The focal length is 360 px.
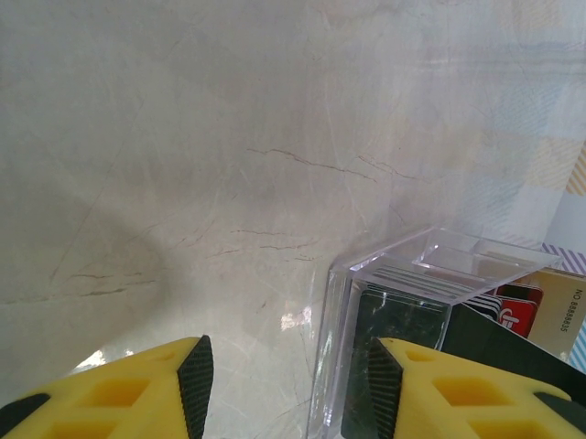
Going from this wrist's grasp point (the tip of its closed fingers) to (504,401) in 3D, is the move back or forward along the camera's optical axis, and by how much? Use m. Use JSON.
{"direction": "back", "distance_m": 0.033}

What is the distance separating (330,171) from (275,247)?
0.117ft

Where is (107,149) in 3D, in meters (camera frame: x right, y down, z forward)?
(-0.040, -0.016, 0.079)

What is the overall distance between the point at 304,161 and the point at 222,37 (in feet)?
0.157

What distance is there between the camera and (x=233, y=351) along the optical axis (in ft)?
0.417

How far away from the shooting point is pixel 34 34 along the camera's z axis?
0.212 feet

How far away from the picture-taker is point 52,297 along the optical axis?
0.080 m

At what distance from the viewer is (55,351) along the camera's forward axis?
8.4cm

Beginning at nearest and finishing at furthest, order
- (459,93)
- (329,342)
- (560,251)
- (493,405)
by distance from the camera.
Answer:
(493,405)
(329,342)
(459,93)
(560,251)

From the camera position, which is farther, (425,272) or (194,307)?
(425,272)

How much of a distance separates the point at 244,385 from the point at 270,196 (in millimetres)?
75

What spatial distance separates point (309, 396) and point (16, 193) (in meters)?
0.153

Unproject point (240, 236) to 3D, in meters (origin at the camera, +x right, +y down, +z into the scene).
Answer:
(-0.015, 0.005, 0.113)

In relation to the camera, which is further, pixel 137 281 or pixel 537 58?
pixel 537 58

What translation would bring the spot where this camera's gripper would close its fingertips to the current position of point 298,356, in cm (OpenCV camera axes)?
(0.4, 2.4, 6.4)

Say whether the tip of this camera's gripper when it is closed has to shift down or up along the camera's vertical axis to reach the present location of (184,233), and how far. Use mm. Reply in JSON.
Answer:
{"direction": "up", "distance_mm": 32}

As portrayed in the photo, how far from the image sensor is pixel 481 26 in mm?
186

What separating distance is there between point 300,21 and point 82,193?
0.252 ft

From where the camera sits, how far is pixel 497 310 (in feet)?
0.507

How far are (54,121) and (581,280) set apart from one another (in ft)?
0.743

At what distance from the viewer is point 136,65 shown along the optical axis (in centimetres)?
7.8

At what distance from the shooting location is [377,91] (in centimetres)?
14.0

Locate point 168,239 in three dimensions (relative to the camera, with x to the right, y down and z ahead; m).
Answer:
(-0.032, 0.005, 0.096)

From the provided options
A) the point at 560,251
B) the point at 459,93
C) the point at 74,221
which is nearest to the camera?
the point at 74,221

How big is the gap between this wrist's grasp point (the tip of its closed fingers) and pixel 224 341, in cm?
3.8

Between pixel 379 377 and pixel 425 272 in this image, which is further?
pixel 425 272

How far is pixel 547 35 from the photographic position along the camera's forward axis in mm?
265
